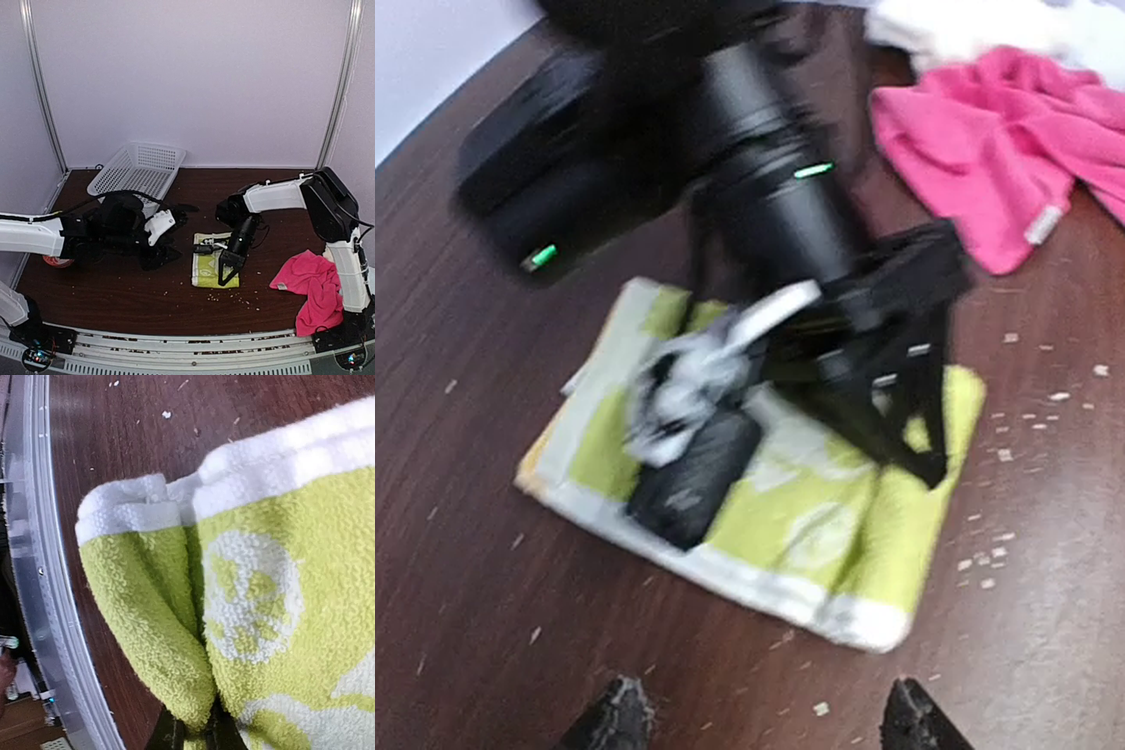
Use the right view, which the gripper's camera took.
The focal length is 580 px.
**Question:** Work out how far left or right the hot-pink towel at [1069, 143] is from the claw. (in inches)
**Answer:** right 8.1in

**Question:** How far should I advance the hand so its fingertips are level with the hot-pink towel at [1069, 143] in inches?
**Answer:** 12.0in

